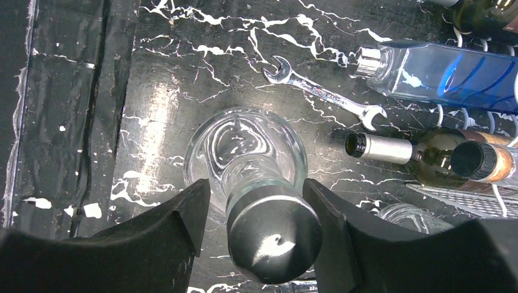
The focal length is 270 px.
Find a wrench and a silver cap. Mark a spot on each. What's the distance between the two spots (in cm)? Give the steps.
Wrench: pixel (324, 94), depth ≈ 32.9 cm
Silver cap: pixel (275, 235), depth ≈ 8.6 cm
Offset across the image ≈ 12.2 cm
Depth offset = 32.9 - 8.6 = 24.3 cm
Straight-line distance = sqrt(offset across the image^2 + depth offset^2) = sqrt(12.2^2 + 24.3^2) = 27.2 cm
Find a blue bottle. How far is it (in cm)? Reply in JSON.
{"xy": [440, 73], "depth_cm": 27.5}
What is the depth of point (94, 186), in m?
0.314
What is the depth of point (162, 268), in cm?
7.6
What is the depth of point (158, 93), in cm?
30.2
